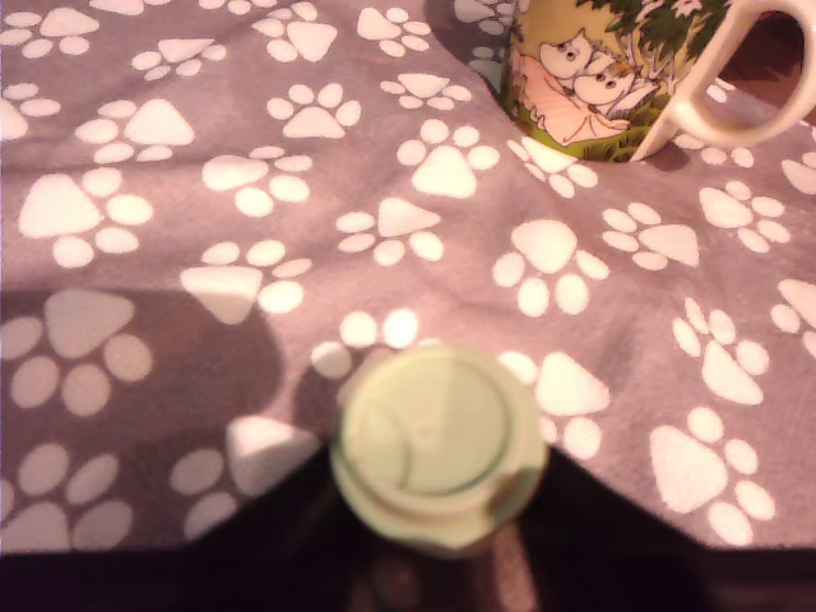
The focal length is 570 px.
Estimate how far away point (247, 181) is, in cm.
17.7
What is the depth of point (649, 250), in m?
0.184
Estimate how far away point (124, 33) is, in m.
0.213
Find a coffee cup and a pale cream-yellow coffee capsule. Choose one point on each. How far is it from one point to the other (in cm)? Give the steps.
Coffee cup: at (599, 69), depth ≈ 18.0 cm
Pale cream-yellow coffee capsule: at (439, 440), depth ≈ 8.9 cm
Gap in the image plane ≈ 10.9 cm
Depth gap = 18.0 - 8.9 = 9.1 cm
Straight-line distance = √(gap in the image plane² + depth gap²) = √(10.9² + 9.1²) = 14.2 cm
